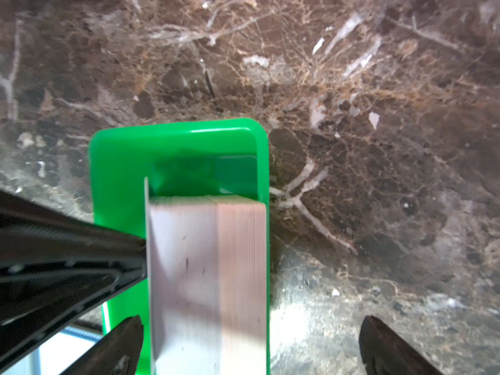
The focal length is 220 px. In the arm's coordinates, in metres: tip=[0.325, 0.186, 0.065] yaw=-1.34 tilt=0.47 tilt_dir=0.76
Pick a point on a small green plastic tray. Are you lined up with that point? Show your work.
Small green plastic tray: at (198, 158)
Where the gripper would land: (248, 326)
Error right in the image: about -0.044 m
Error up in the image: about 0.074 m
Image right, in the arm's axes = (cos(yaw), sin(yaw)) = (cos(-1.34), sin(-1.34)) = (0.229, -0.973)
Image up, in the arm's axes = (-sin(yaw), cos(yaw)) = (0.973, 0.229)
Move = error right * image right + error up * image up = -0.044 * (0.229, -0.973) + 0.074 * (0.973, 0.229) = (0.062, 0.060) m
New position = tip + move = (0.325, 0.186) + (0.062, 0.060) = (0.387, 0.246) m
Length of the move = sqrt(0.062^2 + 0.060^2) = 0.086 m
Lined up (within 0.02 m)? 0.086 >= 0.02, so no
